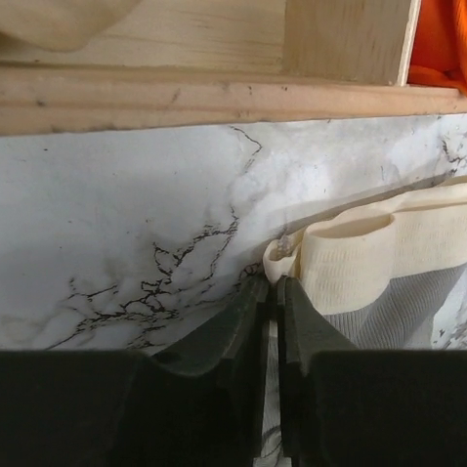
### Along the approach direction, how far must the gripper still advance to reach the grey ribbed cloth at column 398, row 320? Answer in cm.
2.0 centimetres

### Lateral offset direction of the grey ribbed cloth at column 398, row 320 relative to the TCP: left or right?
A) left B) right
B)

